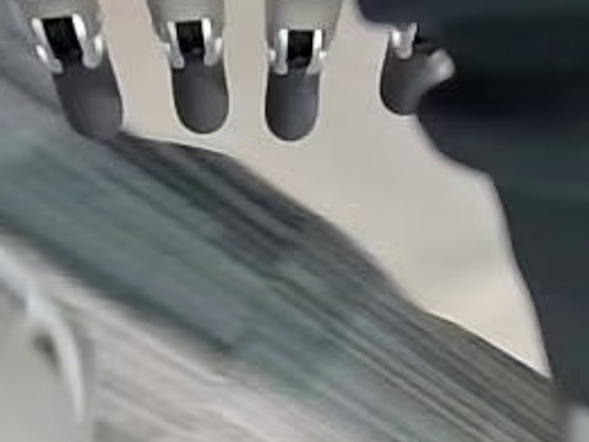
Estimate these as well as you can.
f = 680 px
### How far into the scene is the spot at x=542, y=286, counting from the camera (m)?
approx. 0.078 metres

### If you stretched a string from the spot at x=297, y=123 straight to the spot at x=542, y=286, how long would it be (m)?
approx. 0.120 metres

### Compute the depth of the spot at x=297, y=123 in camera coordinates. Give it in m.
approx. 0.190 metres

### Tell me the distance between the spot at x=470, y=98 and the spot at x=89, y=121. Give it in m.
approx. 0.126 metres

### which is deeper the spot at x=470, y=98 or the spot at x=89, y=121
the spot at x=89, y=121

### Compute the depth of the spot at x=581, y=338 in camera coordinates. Give it in m.
approx. 0.076 metres

### I need the actual distance from the spot at x=542, y=304 to the spot at x=558, y=375, not the on-screen one. Give it in m.
approx. 0.009 metres

### In this photo, does the spot at x=542, y=304 lie less than 0.2 metres from the point the shot was taken from? (Y/N)
Y

